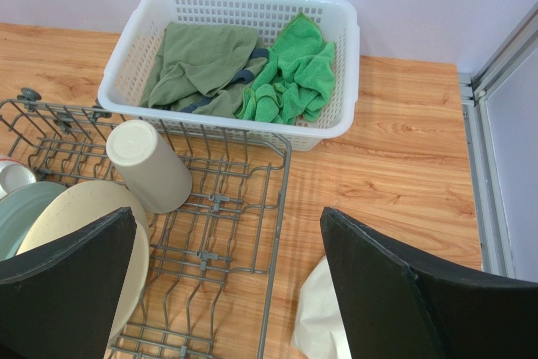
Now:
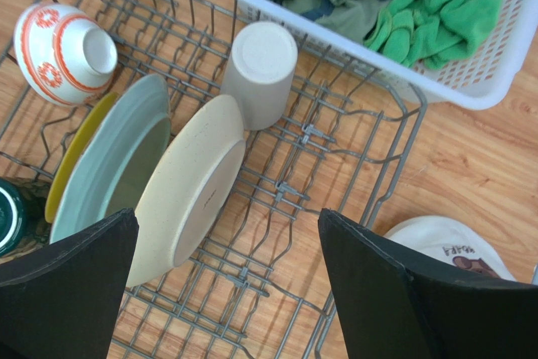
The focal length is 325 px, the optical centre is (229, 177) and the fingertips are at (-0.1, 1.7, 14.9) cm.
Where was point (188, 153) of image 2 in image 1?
[51, 230]
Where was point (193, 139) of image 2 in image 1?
[55, 217]
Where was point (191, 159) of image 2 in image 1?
[55, 234]
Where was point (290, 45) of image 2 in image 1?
[150, 131]
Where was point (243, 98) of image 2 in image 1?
[133, 183]
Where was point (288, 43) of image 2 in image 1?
[148, 130]
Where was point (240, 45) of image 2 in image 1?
[112, 143]
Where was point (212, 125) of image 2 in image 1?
[76, 204]
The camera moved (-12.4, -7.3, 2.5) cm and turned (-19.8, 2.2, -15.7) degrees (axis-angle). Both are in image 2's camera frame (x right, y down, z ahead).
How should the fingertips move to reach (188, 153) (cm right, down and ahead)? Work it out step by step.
Same point in image 1: (51, 230)
Lens distortion: small
With the camera's turn undone = (51, 230) rotated by (19.8, -2.2, 15.7) degrees = (36, 63)
Disparity in x = 36 - 188 = -152 px
Pixels from centre = 36 - 229 = -193 px
Depth = (focal length * move right - pixels from centre * move ahead) / disparity = (325 * (-12.4) - (-193) * 2.5) / (-152) = (-4030 - (-482.5)) / (-152) = -3547.5 / (-152) = 23.3 cm
Right of the camera = (x - centre x) * depth / focal length = (188 - 229) * 23.3 / 325 = -2.9 cm
Down from the camera = (y - centre y) * depth / focal length = (153 - 177) * 23.3 / 325 = -1.7 cm
From the fingertips = (right, down, depth) - fingertips = (-2.9, -1.7, 23.3) - (-0.1, 1.7, 14.9) = (-2.8, -3.4, 8.4) cm
Is that point where the fingertips would close? no
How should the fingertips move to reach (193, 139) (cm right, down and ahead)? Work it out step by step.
Same point in image 1: (55, 217)
Lens distortion: small
With the camera's turn undone = (55, 217) rotated by (19.8, -2.2, 15.7) degrees = (42, 50)
Disparity in x = 42 - 193 = -151 px
Pixels from centre = 42 - 229 = -187 px
Depth = (focal length * move right - pixels from centre * move ahead) / disparity = (325 * (-12.4) - (-187) * 2.5) / (-151) = (-4030 - (-467.5)) / (-151) = -3562.5 / (-151) = 23.6 cm
Right of the camera = (x - centre x) * depth / focal length = (193 - 229) * 23.6 / 325 = -2.6 cm
Down from the camera = (y - centre y) * depth / focal length = (139 - 177) * 23.6 / 325 = -2.8 cm
From the fingertips = (right, down, depth) - fingertips = (-2.6, -2.8, 23.6) - (-0.1, 1.7, 14.9) = (-2.5, -4.5, 8.7) cm
Is that point where the fingertips would close? no
